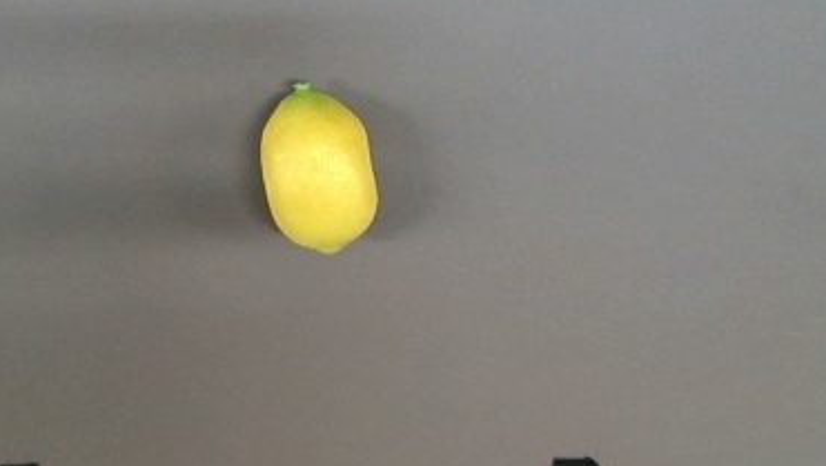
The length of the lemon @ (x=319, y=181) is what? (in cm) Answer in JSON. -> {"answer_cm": 9.5}
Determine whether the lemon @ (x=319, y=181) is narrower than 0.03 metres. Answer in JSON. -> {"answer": false}
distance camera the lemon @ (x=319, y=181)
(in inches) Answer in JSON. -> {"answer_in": 17.5}
